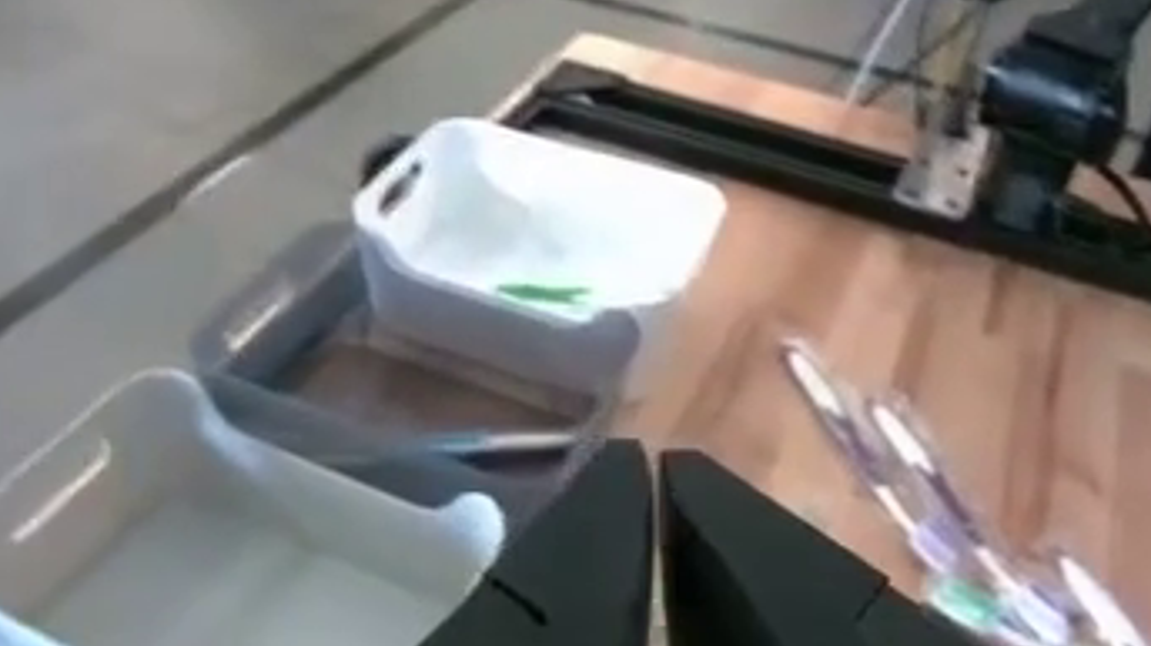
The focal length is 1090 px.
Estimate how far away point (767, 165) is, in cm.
80.4
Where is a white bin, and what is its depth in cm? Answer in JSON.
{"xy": [513, 219], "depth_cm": 69.6}
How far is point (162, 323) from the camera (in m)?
1.826
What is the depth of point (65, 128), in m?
2.266
